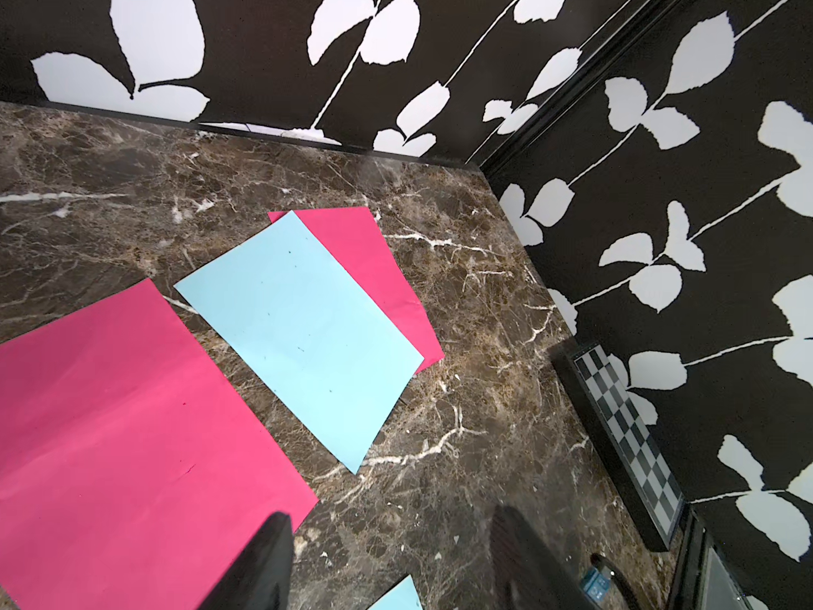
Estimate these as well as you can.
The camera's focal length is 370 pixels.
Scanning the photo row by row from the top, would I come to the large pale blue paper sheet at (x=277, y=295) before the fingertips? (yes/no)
Yes.
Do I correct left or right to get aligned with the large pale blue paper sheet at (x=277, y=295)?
I'd say left.
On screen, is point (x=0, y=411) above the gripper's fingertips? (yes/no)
Yes.
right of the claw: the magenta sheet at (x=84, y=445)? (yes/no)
No
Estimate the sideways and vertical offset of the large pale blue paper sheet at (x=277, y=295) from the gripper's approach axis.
Move the gripper 10.5 centimeters left and 5.9 centimeters down.
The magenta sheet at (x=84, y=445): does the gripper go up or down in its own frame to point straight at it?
To aim directly at the magenta sheet at (x=84, y=445), the end effector must shift, in its own frame, down.
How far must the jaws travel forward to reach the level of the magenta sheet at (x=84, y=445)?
Roughly 10.6 centimeters.
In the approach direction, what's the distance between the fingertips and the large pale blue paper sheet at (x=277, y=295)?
Estimated 26.1 centimeters.
